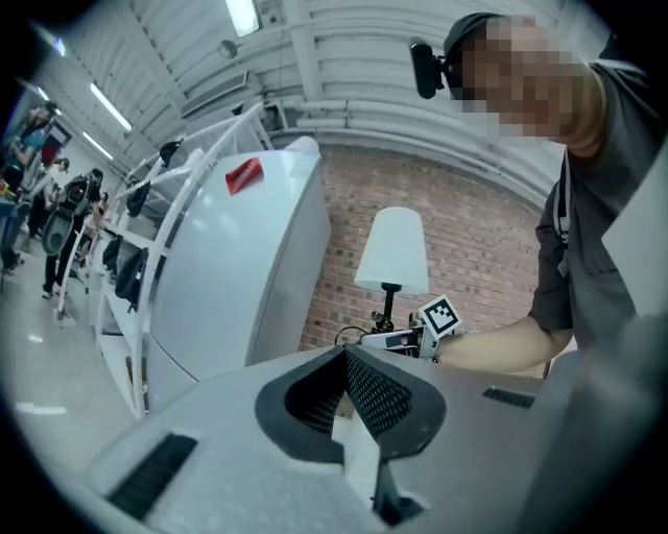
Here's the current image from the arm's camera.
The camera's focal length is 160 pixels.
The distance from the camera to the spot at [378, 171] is 1.21 meters.
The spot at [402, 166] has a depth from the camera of 1.21 meters.
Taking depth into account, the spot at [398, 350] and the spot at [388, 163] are 1.50 meters apart.
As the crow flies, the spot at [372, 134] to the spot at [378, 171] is 0.36 meters.
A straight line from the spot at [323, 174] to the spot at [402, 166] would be 0.71 meters long.
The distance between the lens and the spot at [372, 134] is 1.12 meters.
